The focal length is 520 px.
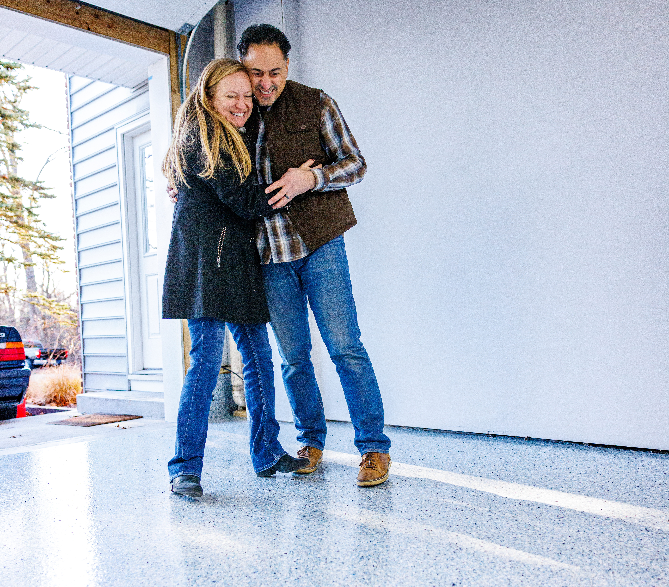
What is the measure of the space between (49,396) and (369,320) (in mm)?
4760

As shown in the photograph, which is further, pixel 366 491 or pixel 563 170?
pixel 563 170

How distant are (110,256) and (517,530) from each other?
162 inches

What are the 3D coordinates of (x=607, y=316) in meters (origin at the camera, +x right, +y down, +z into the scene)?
(1.00, 0.08, 1.91)

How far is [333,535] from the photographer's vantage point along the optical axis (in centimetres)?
127

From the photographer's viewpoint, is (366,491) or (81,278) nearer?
(366,491)

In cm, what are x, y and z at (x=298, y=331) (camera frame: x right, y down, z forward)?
(-13, 13, 185)

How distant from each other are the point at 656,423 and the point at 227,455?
162cm

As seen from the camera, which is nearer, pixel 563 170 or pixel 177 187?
pixel 177 187

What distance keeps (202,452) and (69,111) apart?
4.41 meters

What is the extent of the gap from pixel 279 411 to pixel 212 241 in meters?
1.49

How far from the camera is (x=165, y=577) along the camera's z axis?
112 cm

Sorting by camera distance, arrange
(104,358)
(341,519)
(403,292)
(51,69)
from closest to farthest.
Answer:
(341,519) → (403,292) → (51,69) → (104,358)

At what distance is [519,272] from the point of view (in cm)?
211

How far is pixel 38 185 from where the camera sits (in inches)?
420

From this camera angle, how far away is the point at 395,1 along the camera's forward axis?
95.7 inches

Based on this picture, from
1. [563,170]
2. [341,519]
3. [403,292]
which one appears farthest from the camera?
[403,292]

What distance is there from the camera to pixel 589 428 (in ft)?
6.41

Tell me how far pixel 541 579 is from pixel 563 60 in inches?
70.6

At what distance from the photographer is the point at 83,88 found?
4750 millimetres

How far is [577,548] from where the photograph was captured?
1138 mm

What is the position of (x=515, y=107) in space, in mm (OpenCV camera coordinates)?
(726, -746, 2100)

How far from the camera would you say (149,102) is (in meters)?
3.86
